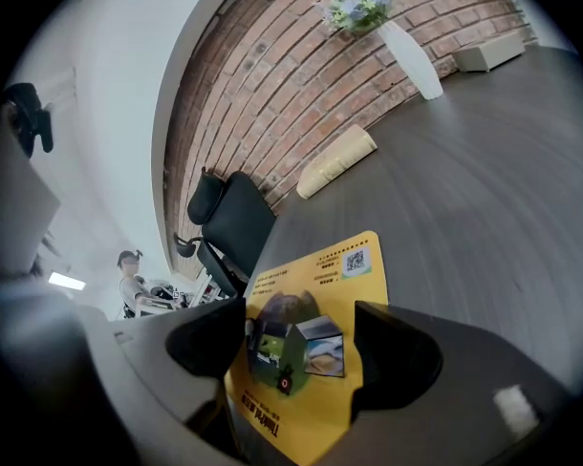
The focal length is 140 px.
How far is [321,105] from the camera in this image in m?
0.370

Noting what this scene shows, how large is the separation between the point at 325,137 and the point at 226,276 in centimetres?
90.8

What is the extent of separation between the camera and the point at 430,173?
0.123 metres

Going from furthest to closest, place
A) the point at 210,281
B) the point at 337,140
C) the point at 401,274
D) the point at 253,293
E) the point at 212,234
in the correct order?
the point at 210,281, the point at 212,234, the point at 337,140, the point at 253,293, the point at 401,274

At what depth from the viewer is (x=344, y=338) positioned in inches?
4.25

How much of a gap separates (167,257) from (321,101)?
112.65 inches

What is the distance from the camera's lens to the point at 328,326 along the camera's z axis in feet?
0.423

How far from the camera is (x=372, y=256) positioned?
0.138 m

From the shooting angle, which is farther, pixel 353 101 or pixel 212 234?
pixel 212 234

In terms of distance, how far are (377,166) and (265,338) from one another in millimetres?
342

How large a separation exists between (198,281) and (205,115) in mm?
1601

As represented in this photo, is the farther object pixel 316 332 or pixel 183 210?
pixel 183 210

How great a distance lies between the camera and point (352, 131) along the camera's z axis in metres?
0.318

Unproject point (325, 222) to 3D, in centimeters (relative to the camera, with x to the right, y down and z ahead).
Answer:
(6.1, -2.0, 25.6)

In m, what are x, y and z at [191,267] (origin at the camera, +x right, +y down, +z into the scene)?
(-1.741, 0.607, 2.231)

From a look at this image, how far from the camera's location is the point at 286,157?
0.538 m

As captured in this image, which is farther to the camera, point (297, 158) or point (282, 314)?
point (297, 158)

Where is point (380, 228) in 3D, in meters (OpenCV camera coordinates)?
(0.102, -0.005, 0.149)

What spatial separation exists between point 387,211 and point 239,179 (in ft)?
1.961

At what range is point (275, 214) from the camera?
30.89 inches

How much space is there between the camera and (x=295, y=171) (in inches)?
22.60

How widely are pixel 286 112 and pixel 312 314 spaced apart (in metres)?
0.575

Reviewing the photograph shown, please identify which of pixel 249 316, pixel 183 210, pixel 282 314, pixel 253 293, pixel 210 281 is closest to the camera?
pixel 282 314
